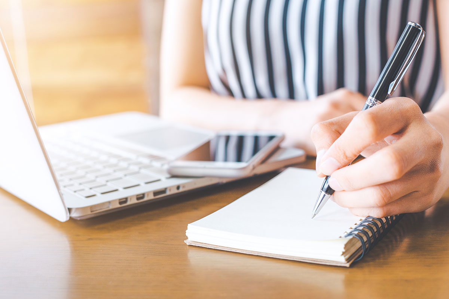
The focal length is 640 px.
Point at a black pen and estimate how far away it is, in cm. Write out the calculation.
Pixel: (384, 85)
Endpoints: (311, 217), (418, 24)
Size in pixels = sqrt((418 - 311)^2 + (217 - 24)^2) = 221 px
Physical size: about 14.1 cm
Distance from the camera = focal length * physical size / size in pixels = 640 * 14.1 / 221 = 40.8 cm
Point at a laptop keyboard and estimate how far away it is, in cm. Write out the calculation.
Pixel: (101, 166)
Endpoints: (51, 161), (168, 175)
Size in pixels = sqrt((168 - 51)^2 + (175 - 161)^2) = 118 px
Physical size: about 9.5 cm
Distance from the camera = focal length * physical size / size in pixels = 640 * 9.5 / 118 = 51.5 cm
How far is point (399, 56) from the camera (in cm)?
40.7
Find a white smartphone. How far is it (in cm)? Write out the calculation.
Pixel: (228, 155)
Endpoints: (168, 171), (283, 139)
Size in pixels = sqrt((283 - 168)^2 + (171 - 139)^2) = 119 px
Physical size: about 9.5 cm
Distance from the camera = focal length * physical size / size in pixels = 640 * 9.5 / 119 = 51.1 cm
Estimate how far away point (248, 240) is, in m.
0.38
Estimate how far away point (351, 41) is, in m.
0.68
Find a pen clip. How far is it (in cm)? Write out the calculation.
Pixel: (406, 62)
Endpoints: (390, 94), (424, 31)
Size in pixels = sqrt((424 - 390)^2 + (94 - 31)^2) = 72 px
Physical size: about 4.6 cm
Distance from the camera = focal length * physical size / size in pixels = 640 * 4.6 / 72 = 40.9 cm
